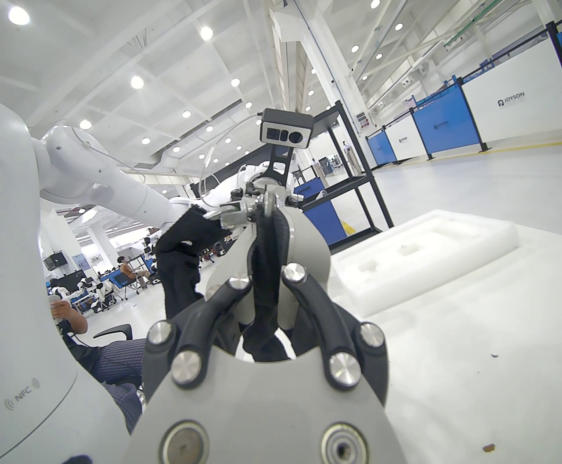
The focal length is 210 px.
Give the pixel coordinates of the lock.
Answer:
(231, 215)

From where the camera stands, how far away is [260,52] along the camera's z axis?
12.894ft

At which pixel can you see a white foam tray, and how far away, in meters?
[439,237], 0.395 meters

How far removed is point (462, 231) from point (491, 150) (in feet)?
11.81

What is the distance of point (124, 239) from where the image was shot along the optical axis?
5271 millimetres

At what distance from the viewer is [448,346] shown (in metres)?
0.25

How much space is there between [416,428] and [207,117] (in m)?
5.84

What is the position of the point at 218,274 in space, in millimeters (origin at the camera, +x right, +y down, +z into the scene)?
(-23, 21, 92)

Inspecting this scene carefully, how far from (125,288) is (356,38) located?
729.1 cm

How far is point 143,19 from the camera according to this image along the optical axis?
85.42 inches

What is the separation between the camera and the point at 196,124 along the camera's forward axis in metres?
5.13

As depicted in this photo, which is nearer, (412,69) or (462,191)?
(462,191)

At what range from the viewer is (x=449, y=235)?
0.39 m

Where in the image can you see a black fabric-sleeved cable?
[182, 251]

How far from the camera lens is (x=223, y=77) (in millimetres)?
4125

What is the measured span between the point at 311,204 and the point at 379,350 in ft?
3.16

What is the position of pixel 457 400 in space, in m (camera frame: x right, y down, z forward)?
(0.190, 0.175, 0.192)

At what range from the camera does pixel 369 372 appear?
62 mm

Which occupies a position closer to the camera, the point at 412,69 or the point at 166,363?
the point at 166,363

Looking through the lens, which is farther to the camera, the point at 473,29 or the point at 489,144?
the point at 473,29
